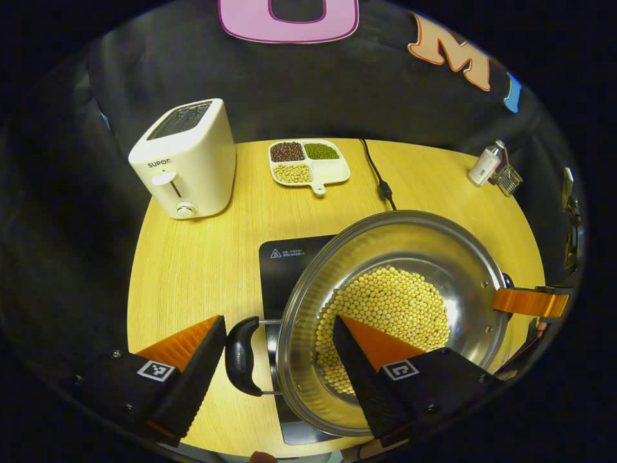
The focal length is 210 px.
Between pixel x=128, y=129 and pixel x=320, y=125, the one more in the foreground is pixel x=128, y=129.
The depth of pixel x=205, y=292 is 24.6cm.
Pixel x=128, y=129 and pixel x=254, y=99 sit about 28.0cm from each other.
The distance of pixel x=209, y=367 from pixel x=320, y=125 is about 51.8cm.
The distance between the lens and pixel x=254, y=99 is 34.8cm.
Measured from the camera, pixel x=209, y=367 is 9.1cm away.
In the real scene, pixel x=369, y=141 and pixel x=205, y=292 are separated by 52.5cm, point to point.
